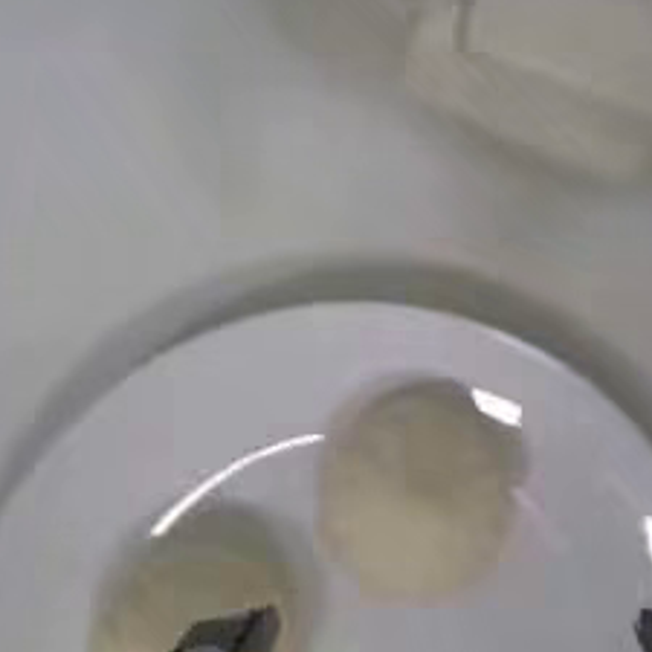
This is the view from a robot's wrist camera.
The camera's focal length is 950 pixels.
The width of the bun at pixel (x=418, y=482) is 8.5 cm.
